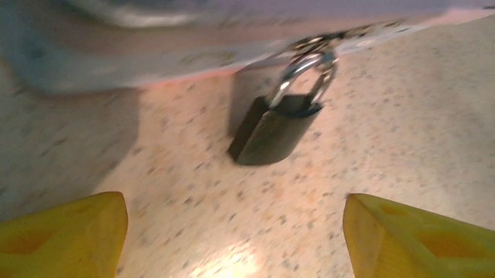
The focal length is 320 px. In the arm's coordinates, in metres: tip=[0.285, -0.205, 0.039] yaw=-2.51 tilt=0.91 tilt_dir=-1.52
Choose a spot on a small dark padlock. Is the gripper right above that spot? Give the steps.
Small dark padlock: at (275, 130)
Where the gripper would land: (187, 203)
Offset right in the image ≈ 0.022 m
Offset up in the image ≈ 0.026 m
Image right, in the arm's axes = (cos(yaw), sin(yaw)) = (cos(-2.51), sin(-2.51)) = (-0.807, -0.590)
Image up, in the arm's axes = (-sin(yaw), cos(yaw)) = (0.590, -0.807)
Move = offset right · image right + offset up · image up = 0.022 · (-0.807, -0.590) + 0.026 · (0.590, -0.807) = (-0.002, -0.034) m
Target = tip + move = (0.285, -0.205) + (-0.002, -0.034) = (0.283, -0.239) m
Length of the move = √((-0.002)² + (-0.034)²) = 0.034 m
Lined up (within 0.02 m)? 0.034 ≥ 0.02, so no
